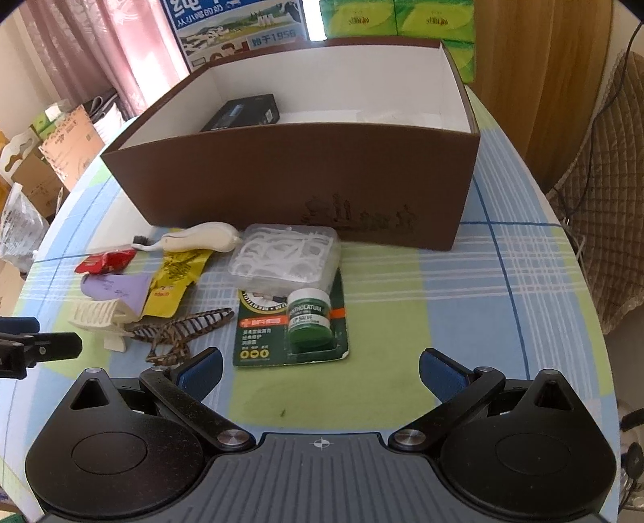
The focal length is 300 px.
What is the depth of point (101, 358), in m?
0.241
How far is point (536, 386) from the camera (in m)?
0.067
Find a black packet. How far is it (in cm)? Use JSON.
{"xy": [245, 112], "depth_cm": 34.9}
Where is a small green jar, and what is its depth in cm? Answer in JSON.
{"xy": [310, 322], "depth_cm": 20.0}
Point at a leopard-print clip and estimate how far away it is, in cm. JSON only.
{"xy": [180, 329], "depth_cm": 23.8}
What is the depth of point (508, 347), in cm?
18.8
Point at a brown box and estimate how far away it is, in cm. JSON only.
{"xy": [282, 181], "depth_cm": 21.8}
